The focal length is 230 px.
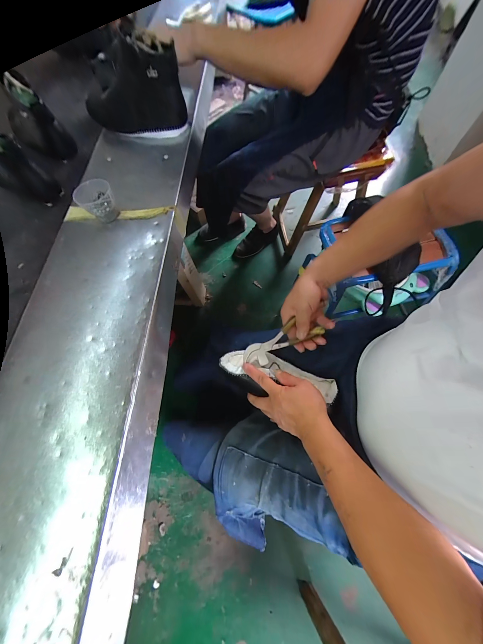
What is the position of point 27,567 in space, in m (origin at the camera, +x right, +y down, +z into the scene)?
(-0.244, 0.280, 0.258)

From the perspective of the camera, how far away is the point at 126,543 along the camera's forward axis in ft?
0.913

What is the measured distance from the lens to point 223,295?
3.932 feet

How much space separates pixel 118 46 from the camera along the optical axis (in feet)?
1.351

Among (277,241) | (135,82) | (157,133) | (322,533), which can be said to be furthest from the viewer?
(277,241)

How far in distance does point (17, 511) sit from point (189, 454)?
26.3 cm

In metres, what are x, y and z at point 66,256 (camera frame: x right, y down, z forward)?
(-0.321, -0.120, 0.414)

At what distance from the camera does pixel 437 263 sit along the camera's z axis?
600 millimetres

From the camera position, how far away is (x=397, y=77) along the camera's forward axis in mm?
620

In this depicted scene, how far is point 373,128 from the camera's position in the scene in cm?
69.5

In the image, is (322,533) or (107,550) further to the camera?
(322,533)

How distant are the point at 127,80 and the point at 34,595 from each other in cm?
81.1

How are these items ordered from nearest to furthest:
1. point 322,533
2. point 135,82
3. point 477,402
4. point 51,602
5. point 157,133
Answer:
point 477,402 → point 51,602 → point 322,533 → point 135,82 → point 157,133

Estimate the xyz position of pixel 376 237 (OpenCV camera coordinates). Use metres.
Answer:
(0.222, -0.139, 0.371)

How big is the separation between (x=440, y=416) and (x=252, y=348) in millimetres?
274

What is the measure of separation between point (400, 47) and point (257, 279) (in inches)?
33.49

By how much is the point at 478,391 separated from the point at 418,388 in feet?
0.194

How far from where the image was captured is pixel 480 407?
0.187 m

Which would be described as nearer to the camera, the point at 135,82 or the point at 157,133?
the point at 135,82

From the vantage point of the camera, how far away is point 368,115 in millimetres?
669

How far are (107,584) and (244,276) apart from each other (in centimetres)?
113.2

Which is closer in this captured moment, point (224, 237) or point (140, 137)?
point (140, 137)

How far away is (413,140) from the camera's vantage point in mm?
1655
